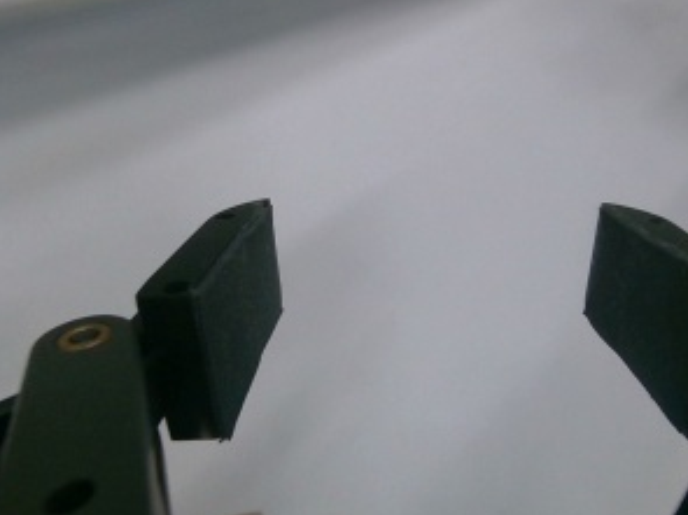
The depth of the point at 271,343 is 18.0cm.
The depth of the point at 453,224 is 22.2cm.
The depth of the point at 271,173 is 21.2cm.
The depth of the point at 654,415 is 20.0cm.
The depth of the point at 409,376 is 18.5cm.
The depth of the point at 514,278 is 21.6cm.
The distance from the camera to the point at 677,304 is 7.7cm.
The Euclidean distance from the point at 677,304 to the point at 514,278 measures 14.1cm.
